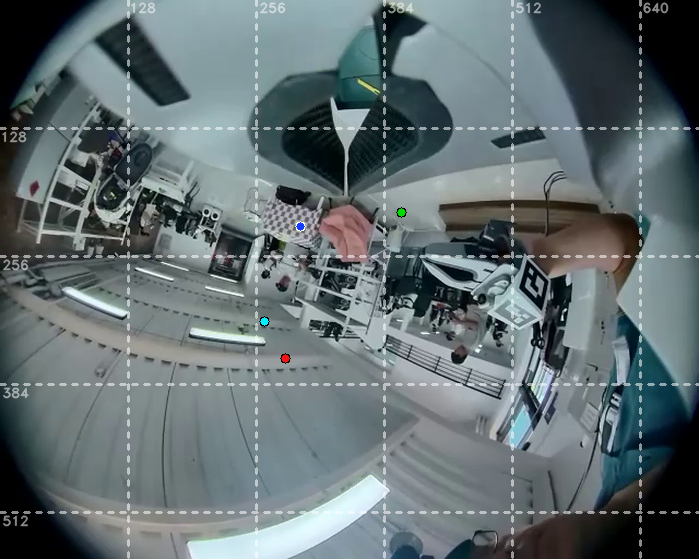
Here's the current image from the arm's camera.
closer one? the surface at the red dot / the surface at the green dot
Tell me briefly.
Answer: the surface at the green dot
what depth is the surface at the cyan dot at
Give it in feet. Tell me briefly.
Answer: It's 18.9 feet away.
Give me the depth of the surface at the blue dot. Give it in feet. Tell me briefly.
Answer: 10.7 feet, roughly.
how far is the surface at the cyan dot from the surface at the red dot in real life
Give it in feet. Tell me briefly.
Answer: They're about 9.1 feet apart.
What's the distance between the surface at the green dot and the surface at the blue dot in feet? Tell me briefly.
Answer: That's roughly 6.8 feet.
